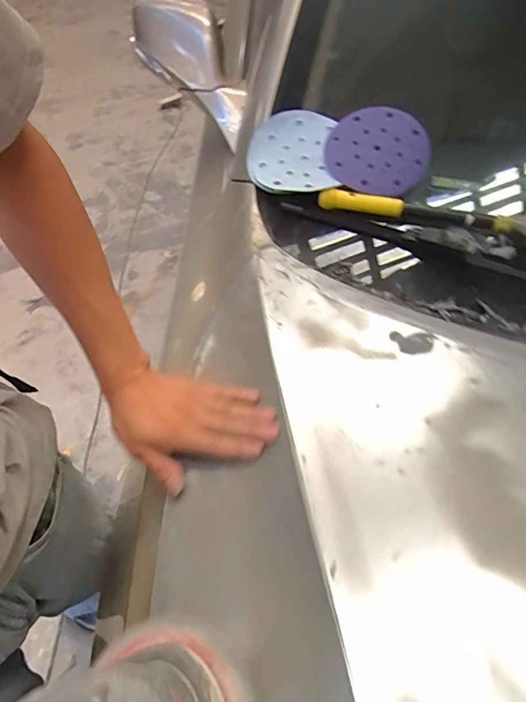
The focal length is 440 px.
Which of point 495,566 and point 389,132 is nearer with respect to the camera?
point 495,566

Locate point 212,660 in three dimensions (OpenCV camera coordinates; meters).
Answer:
(-0.038, 0.234, 0.330)

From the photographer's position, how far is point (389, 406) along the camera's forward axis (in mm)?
430

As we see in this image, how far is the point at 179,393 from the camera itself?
0.46 meters

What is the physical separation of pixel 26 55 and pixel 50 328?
1513 millimetres

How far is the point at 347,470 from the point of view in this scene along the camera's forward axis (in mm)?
399

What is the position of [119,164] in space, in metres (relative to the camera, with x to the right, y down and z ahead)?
(-0.767, -0.997, 2.332)

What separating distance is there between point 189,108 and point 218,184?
6.345ft

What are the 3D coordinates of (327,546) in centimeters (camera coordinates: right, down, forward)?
(5.3, 16.1, 36.0)

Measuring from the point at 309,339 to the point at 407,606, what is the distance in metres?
0.27

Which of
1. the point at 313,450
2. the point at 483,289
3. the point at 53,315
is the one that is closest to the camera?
the point at 313,450

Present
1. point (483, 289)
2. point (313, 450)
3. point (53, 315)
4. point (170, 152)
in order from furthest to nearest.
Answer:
point (170, 152) > point (53, 315) > point (483, 289) > point (313, 450)

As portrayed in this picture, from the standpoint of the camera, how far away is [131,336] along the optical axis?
46.0cm

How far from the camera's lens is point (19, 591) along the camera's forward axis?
0.45m

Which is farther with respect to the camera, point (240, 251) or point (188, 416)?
point (240, 251)

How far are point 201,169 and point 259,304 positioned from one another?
416mm

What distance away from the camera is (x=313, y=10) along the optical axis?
0.80 metres

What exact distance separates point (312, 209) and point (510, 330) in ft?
1.01

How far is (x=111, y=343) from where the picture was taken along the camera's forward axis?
1.421 ft

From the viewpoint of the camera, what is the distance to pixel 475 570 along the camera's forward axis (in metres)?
0.34

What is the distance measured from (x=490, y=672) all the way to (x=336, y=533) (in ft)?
0.44

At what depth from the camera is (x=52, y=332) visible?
167.7 centimetres

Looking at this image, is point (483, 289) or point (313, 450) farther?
point (483, 289)
